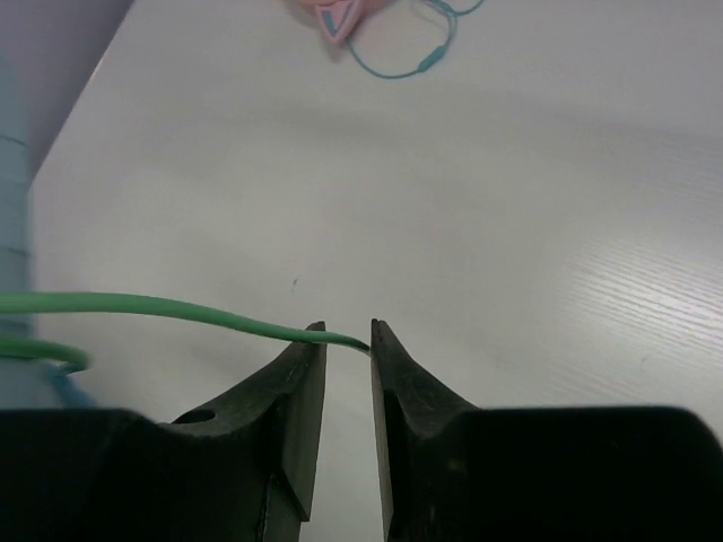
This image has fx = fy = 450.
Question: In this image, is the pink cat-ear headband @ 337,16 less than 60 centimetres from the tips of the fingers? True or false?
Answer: True.

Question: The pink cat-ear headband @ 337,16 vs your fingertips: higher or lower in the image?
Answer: Higher.

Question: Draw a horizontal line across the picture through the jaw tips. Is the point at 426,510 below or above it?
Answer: Below.

